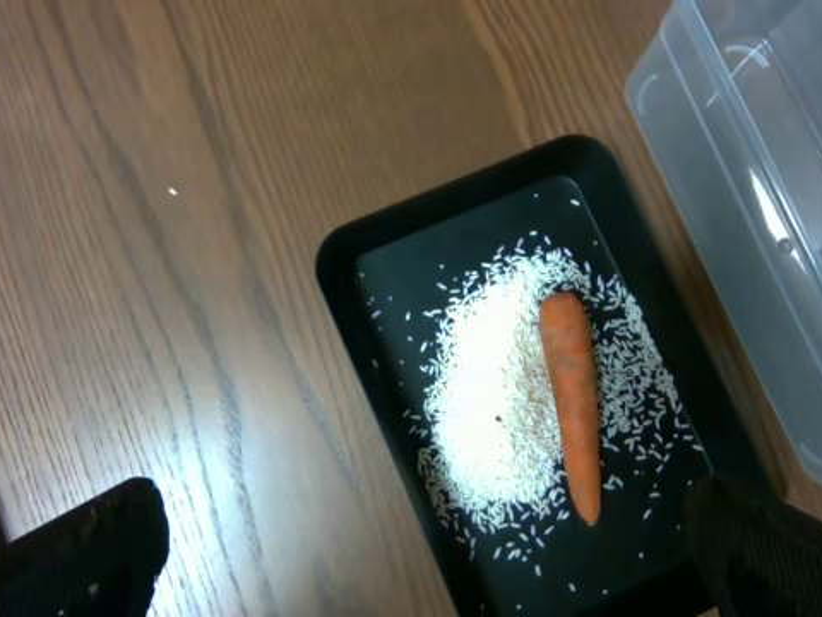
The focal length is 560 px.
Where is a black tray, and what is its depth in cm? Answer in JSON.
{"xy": [425, 240], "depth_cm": 35.4}
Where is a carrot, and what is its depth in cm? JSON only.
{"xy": [565, 328], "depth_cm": 32.6}
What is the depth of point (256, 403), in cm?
33.9
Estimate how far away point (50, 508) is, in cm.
32.6
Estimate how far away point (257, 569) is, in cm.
32.6
